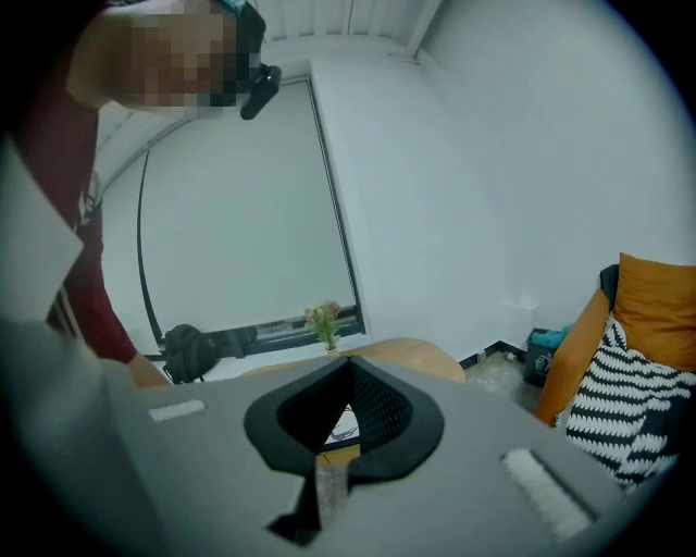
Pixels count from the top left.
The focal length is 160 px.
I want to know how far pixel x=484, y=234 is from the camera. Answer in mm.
about 849 millimetres

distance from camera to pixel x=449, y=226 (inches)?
about 32.3 inches

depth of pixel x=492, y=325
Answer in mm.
about 910 millimetres

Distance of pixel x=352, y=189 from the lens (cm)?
about 75.9 centimetres

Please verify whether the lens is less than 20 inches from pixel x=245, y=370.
no

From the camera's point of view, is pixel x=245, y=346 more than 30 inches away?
yes

